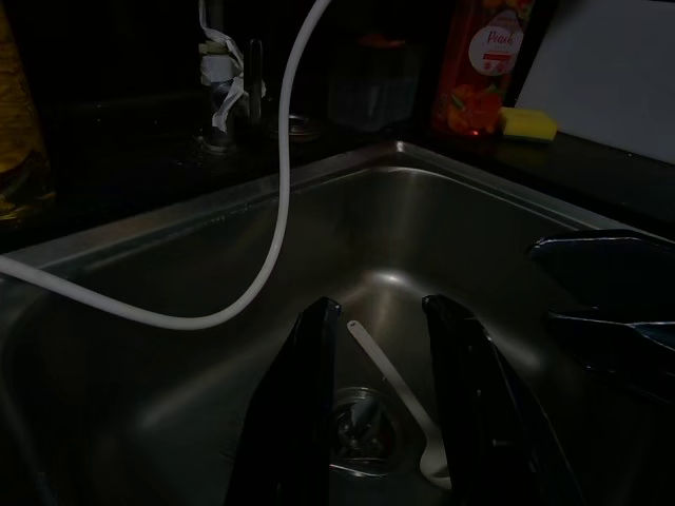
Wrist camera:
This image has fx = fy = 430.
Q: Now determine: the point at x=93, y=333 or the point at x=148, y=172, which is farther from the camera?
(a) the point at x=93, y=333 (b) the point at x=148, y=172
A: b
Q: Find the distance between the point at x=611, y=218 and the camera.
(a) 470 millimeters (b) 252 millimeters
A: a
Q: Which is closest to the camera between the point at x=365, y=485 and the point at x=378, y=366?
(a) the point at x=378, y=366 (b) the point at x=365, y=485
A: b
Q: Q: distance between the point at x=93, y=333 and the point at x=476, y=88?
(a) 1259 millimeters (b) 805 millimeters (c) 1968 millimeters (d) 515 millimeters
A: d
